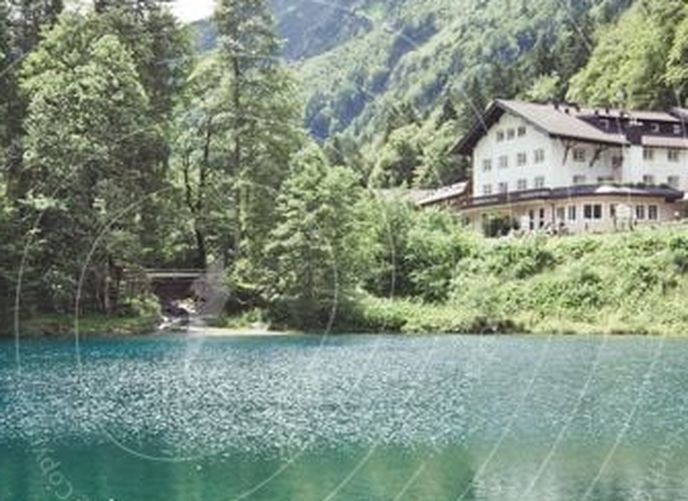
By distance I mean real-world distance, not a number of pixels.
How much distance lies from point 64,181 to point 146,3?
13.6 m

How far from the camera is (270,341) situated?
45.0 meters

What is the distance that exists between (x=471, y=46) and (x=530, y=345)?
25.8m

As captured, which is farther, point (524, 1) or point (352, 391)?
point (524, 1)

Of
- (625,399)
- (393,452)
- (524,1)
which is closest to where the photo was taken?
(393,452)

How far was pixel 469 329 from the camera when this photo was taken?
156 ft

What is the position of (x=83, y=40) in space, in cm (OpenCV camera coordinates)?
(-1376, -1105, 5275)

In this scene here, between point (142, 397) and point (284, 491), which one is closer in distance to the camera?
point (284, 491)

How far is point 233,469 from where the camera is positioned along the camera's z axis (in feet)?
59.3

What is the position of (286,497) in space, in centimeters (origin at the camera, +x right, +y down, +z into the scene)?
(-92, 400, 1590)

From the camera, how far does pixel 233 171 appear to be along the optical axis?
171ft

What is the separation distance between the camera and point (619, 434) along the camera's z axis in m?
21.7

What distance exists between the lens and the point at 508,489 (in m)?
16.6

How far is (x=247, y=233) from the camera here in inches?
2032

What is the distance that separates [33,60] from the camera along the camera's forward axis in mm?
53140

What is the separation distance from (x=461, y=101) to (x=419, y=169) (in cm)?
732

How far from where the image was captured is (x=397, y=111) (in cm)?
7238

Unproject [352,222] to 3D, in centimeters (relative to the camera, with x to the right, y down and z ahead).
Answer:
(30, -129, 4978)

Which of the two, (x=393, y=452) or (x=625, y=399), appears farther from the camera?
(x=625, y=399)

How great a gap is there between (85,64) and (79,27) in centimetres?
493

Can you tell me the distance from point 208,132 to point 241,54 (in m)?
4.29

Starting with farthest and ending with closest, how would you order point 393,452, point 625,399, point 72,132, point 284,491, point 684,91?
point 684,91
point 72,132
point 625,399
point 393,452
point 284,491

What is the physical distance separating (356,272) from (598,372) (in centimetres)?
2013
